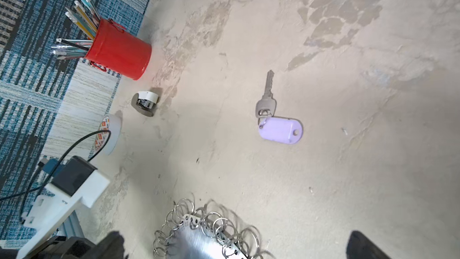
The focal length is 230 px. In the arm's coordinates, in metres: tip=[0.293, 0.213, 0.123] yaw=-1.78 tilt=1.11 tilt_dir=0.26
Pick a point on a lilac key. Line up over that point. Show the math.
Lilac key: at (280, 129)
Going straight down, the gripper lands at: (337, 241)
Gap right in the image ≈ -0.038 m
Gap up in the image ≈ 0.091 m
Image right, in the arm's axes = (cos(yaw), sin(yaw)) = (cos(-1.78), sin(-1.78)) = (-0.208, -0.978)
Image up, in the arm's axes = (-sin(yaw), cos(yaw)) = (0.978, -0.208)
Move = gap right × image right + gap up × image up = -0.038 × (-0.208, -0.978) + 0.091 × (0.978, -0.208) = (0.097, 0.018) m
New position = tip + move = (0.293, 0.213) + (0.097, 0.018) = (0.390, 0.231) m
Distance to move = √(0.097² + 0.018²) = 0.099 m
Lined up before moving (within 0.02 m)? 0.099 ≥ 0.02, so no
